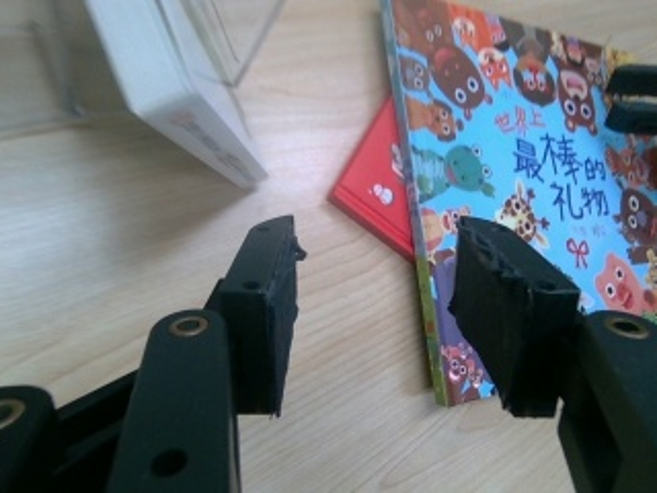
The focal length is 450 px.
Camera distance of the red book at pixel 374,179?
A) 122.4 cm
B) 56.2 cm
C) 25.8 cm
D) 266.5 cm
C) 25.8 cm
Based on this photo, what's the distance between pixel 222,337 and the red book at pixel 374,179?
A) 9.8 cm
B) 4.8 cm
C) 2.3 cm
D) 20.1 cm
D) 20.1 cm
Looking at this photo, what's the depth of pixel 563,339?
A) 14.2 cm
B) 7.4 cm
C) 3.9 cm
B) 7.4 cm
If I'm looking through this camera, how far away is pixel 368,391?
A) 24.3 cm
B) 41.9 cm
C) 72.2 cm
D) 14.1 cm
A) 24.3 cm
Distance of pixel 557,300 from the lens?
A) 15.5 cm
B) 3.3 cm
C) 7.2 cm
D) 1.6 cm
C) 7.2 cm
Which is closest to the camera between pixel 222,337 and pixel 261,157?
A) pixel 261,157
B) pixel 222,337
B) pixel 222,337
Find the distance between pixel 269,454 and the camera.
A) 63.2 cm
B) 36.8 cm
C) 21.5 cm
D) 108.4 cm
C) 21.5 cm
